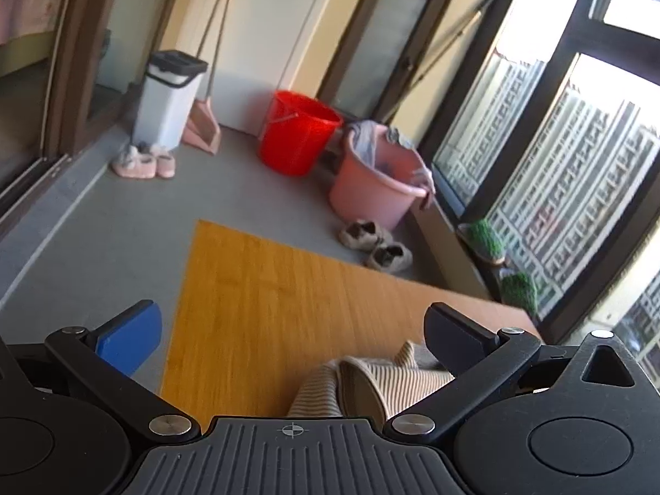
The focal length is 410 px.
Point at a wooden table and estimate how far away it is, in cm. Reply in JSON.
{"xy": [268, 305], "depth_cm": 39.8}
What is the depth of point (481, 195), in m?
1.569
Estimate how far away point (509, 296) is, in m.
1.150
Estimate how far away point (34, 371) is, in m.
0.080
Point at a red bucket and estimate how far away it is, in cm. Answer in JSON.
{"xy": [298, 138], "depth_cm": 179.5}
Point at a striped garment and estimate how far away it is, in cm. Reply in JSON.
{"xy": [361, 384], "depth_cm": 29.3}
